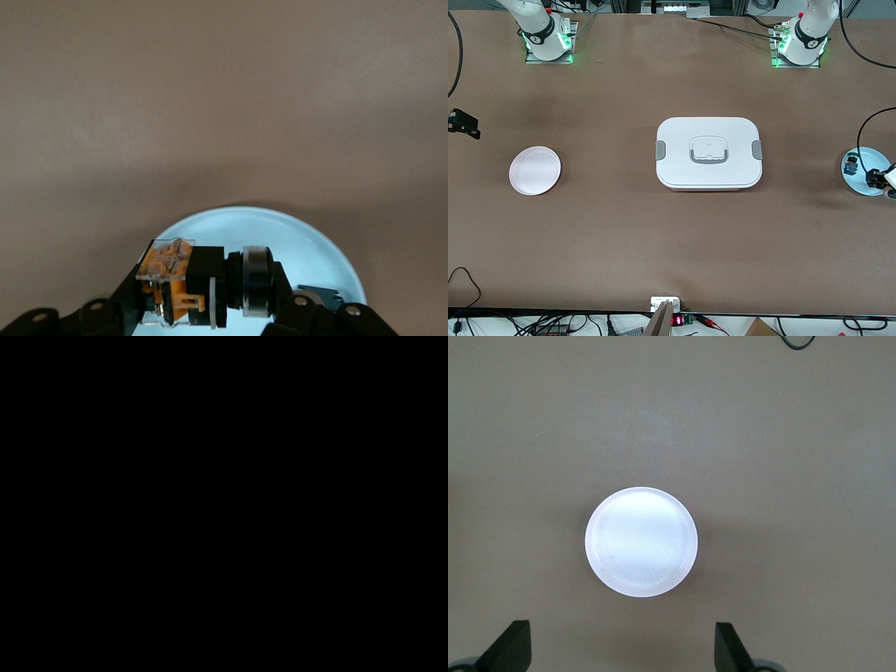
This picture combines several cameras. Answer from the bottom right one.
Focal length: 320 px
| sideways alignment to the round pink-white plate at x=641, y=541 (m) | 0.006 right |
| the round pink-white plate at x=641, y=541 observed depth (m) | 0.528 |
